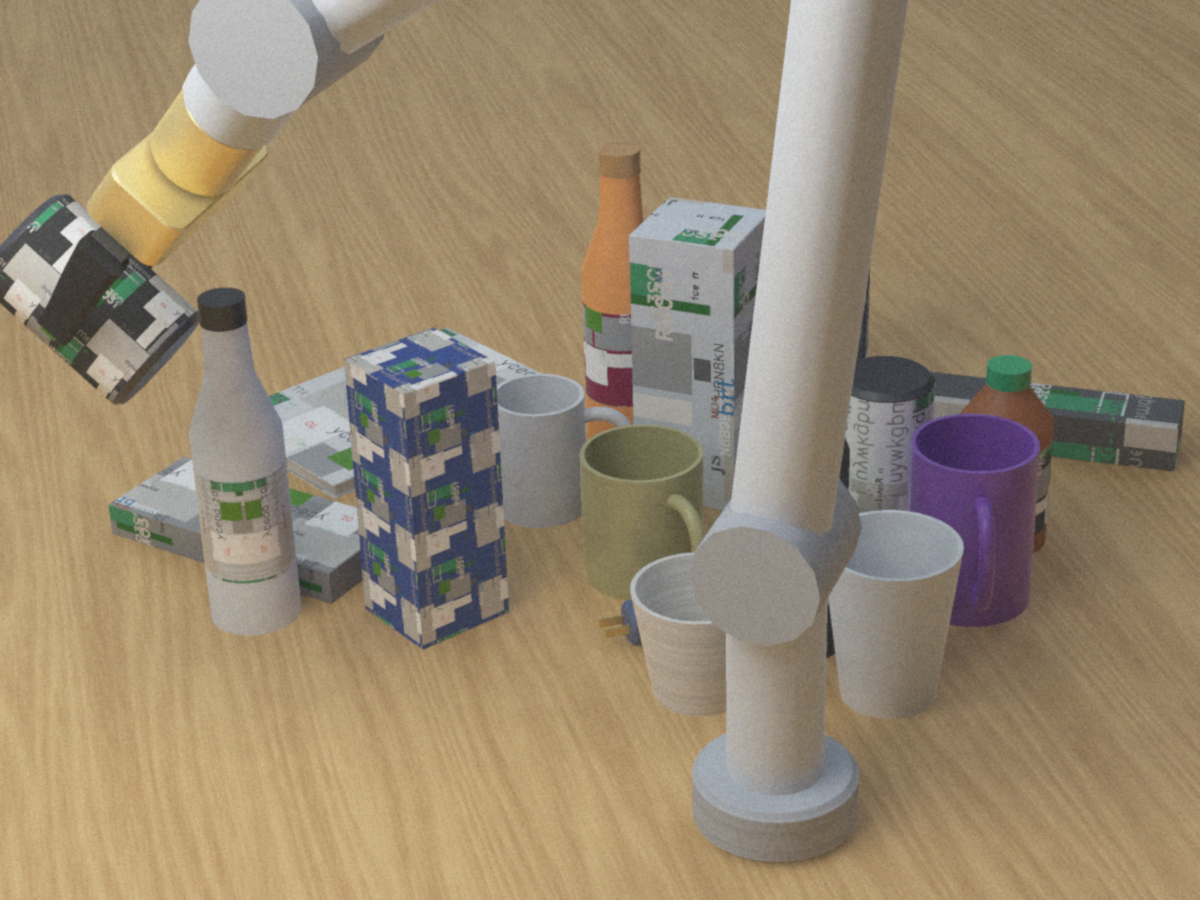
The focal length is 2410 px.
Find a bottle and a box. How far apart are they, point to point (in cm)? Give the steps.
Bottle: at (241, 479), depth ≈ 153.4 cm
Box: at (428, 485), depth ≈ 151.7 cm
Offset in the image plane ≈ 12.0 cm
Depth offset = 153.4 - 151.7 = 1.7 cm
Straight-line distance = sqrt(offset in the image plane^2 + depth offset^2) = sqrt(12.0^2 + 1.7^2) = 12.1 cm
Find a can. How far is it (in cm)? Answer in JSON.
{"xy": [119, 319], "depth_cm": 138.2}
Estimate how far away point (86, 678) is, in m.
1.55
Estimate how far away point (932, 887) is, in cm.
133.7
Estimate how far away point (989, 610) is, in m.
1.57
